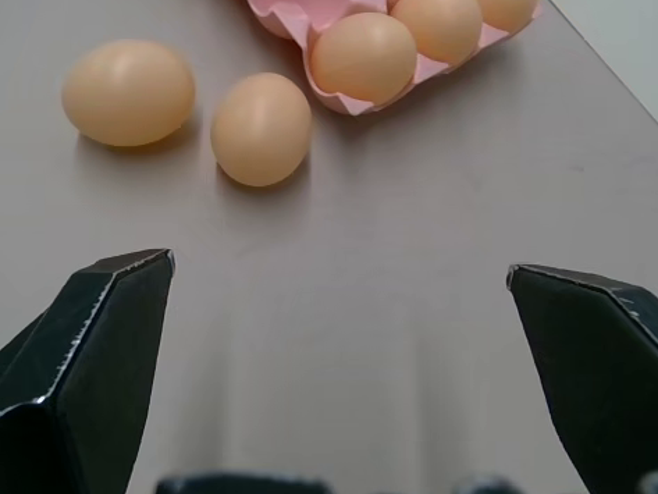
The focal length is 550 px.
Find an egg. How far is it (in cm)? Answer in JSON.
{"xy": [127, 95], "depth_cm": 20.1}
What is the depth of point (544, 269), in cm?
9.5
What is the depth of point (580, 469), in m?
0.082
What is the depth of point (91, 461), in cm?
6.4
